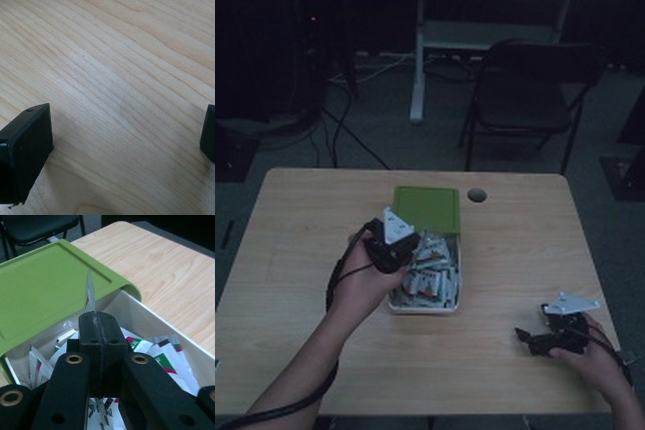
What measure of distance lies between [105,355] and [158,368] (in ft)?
0.070

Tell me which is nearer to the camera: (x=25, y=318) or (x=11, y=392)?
(x=11, y=392)

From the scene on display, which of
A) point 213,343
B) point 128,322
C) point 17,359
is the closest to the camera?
point 17,359

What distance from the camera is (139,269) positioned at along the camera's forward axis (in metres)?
0.423

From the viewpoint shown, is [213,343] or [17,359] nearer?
[17,359]

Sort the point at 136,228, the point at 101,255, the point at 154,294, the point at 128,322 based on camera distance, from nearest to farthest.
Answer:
the point at 128,322 < the point at 154,294 < the point at 101,255 < the point at 136,228

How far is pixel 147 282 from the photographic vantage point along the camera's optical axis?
39.6 cm

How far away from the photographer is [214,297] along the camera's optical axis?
377 millimetres

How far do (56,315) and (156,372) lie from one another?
11.4 centimetres

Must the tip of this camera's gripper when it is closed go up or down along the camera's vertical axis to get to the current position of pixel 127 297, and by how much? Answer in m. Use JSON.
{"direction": "up", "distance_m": 0.033}

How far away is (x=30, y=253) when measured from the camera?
0.740 ft

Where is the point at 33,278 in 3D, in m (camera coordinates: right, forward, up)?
(-0.080, 0.201, 0.048)

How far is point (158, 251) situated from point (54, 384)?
466 mm

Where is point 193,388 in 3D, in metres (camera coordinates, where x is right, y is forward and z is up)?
(0.076, 0.187, -0.059)

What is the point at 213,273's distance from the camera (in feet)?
1.382

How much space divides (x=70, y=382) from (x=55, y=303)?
129 mm

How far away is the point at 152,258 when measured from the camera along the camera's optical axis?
1.472 ft

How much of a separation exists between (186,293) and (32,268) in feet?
0.928

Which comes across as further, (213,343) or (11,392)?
(213,343)

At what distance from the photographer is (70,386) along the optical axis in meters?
0.059

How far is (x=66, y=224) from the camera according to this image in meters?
0.940

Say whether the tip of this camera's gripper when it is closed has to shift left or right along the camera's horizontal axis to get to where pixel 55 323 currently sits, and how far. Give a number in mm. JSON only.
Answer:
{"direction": "left", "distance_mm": 35}

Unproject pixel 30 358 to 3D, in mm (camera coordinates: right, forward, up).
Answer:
(-72, 174, -34)

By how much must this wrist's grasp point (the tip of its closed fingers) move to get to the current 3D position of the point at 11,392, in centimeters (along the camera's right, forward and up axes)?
(-2.1, -5.8, -1.4)

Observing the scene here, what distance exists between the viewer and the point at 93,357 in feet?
0.271

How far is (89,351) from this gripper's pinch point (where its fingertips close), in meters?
0.032

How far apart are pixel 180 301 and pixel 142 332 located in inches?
7.43
